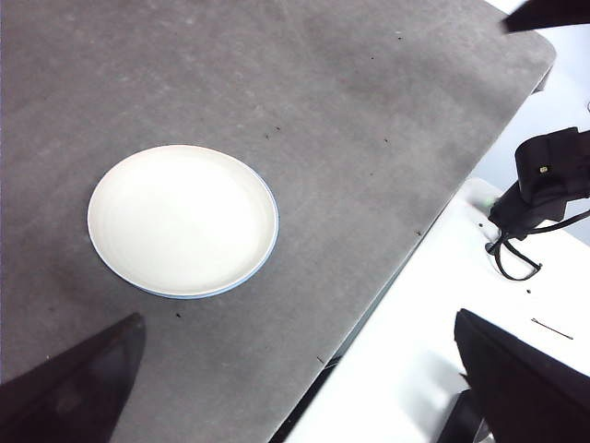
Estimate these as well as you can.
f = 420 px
What lateral correction lines the TCP up with the white plate near (183, 219), in inches? A rough figure will do.
Answer:
left: 6 inches
What lateral correction lines the TCP up with the blue plate near (261, 259), in inches? A rough figure will do.
Answer:
left: 2 inches
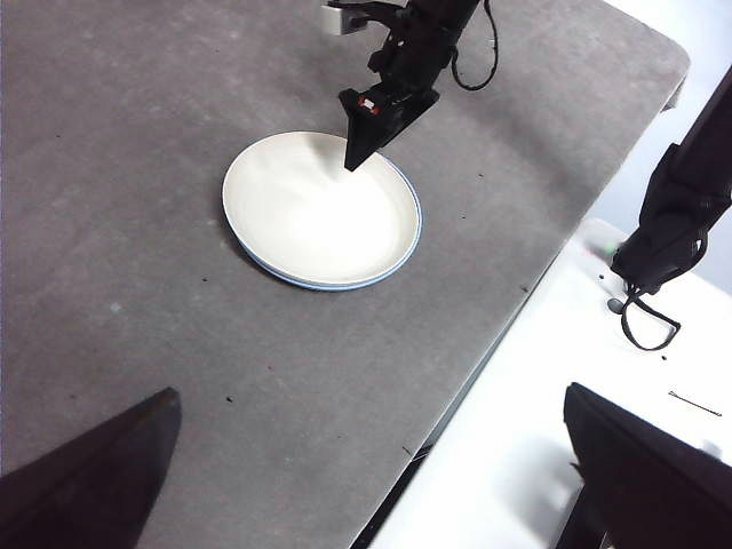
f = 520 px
What lateral correction lines the TCP up with the white plate near (320, 212), in inches? A rough figure will do.
Answer:
left: 2 inches
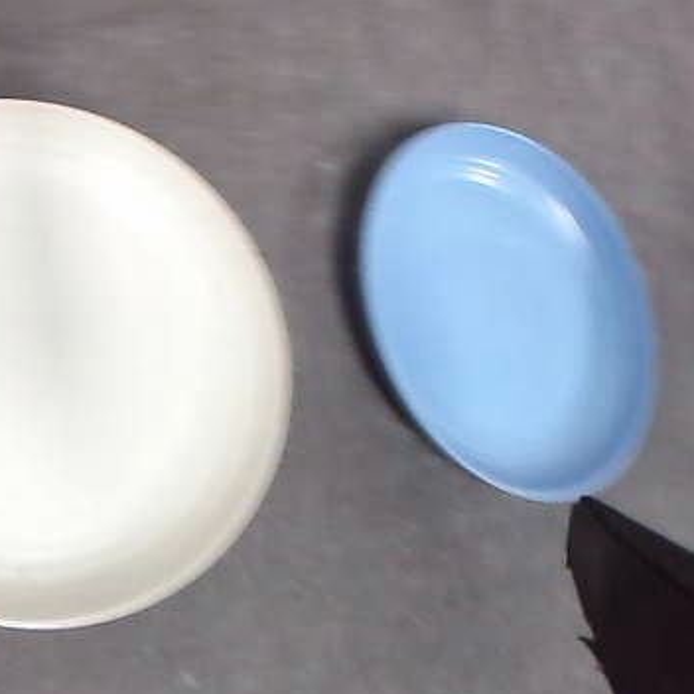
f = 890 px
What lateral correction lines the TCP up with the white plate near (20, 359), in inches? A rough figure will do.
Answer:
left: 4 inches
